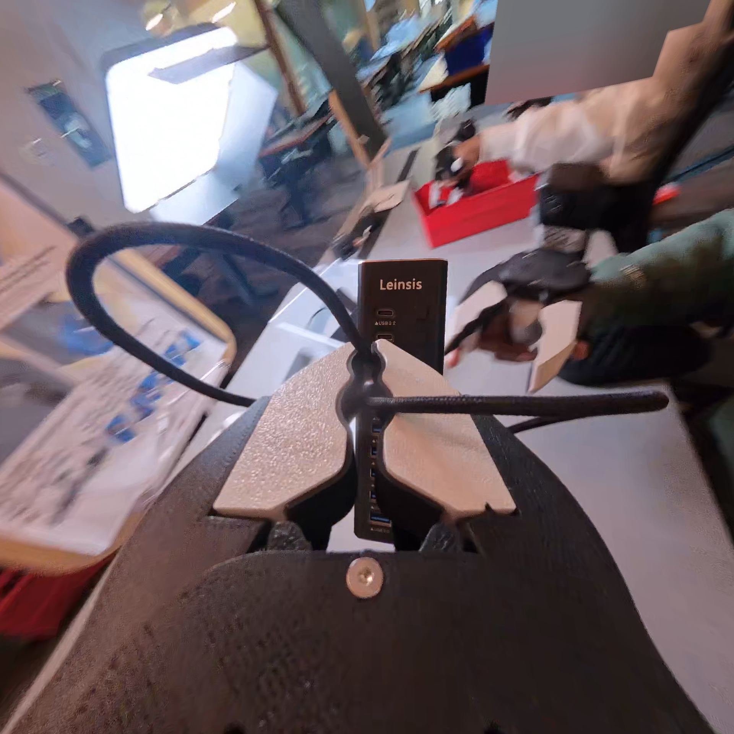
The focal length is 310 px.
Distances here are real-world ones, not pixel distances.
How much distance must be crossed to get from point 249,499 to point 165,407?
405 mm

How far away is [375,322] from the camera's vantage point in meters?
0.172

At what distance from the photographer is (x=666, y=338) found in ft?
1.339

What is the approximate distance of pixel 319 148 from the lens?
3.633 metres

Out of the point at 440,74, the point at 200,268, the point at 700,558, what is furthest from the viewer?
the point at 200,268

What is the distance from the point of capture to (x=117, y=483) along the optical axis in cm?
33.0

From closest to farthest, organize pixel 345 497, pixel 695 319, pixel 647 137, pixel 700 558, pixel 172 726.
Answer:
pixel 172 726, pixel 345 497, pixel 700 558, pixel 695 319, pixel 647 137

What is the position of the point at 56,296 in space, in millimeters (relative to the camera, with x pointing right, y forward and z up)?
(-344, 342, 79)

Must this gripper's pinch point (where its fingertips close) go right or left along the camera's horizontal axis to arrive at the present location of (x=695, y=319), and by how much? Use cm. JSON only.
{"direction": "right", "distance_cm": 38.4}

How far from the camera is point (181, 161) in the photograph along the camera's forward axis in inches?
22.91

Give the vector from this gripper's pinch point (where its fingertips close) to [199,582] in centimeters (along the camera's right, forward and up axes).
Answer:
(-2.6, -9.5, -4.3)

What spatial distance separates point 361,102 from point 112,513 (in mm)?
1296

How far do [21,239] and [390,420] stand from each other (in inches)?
18.65

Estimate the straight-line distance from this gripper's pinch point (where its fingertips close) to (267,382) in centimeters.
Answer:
55.7

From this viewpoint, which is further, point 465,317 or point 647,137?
point 647,137

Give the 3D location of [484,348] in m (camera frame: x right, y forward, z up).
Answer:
(0.128, 0.336, 0.020)

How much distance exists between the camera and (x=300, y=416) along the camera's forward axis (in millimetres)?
87

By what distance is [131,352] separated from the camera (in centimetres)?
11.2

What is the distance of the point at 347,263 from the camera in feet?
2.232

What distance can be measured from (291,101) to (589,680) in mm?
6193

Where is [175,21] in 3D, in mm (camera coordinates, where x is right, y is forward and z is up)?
(-2601, 4178, 4691)

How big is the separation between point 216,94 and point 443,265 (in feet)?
2.006

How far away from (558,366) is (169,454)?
1.377 ft

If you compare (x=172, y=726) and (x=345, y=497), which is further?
(x=345, y=497)

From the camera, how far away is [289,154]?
11.759 ft

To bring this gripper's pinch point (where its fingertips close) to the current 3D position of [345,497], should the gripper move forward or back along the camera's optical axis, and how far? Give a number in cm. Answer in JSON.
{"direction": "back", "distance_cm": 6.9}
